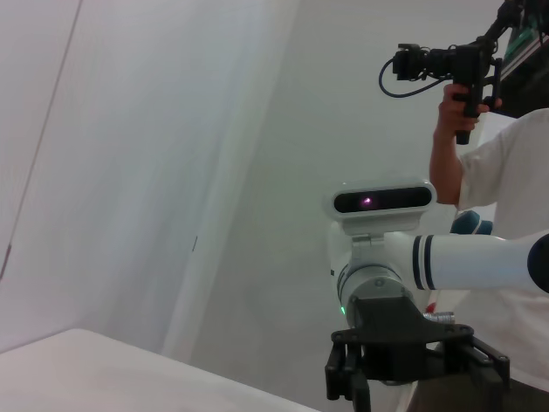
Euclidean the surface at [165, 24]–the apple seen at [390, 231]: no apple in view
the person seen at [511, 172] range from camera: 105.0 cm
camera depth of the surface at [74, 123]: 65.7 cm
